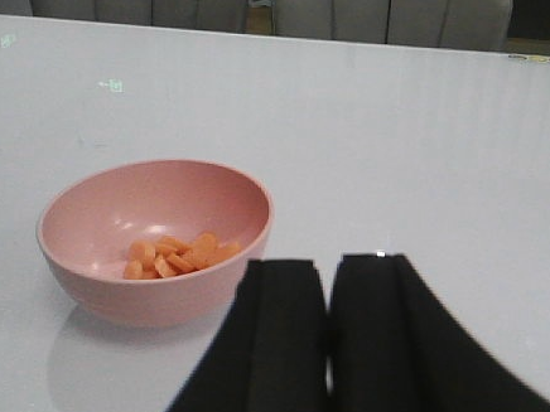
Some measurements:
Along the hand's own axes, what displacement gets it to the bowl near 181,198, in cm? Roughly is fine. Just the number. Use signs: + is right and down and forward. (-10, 12, 28)
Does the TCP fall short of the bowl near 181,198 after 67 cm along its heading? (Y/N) N
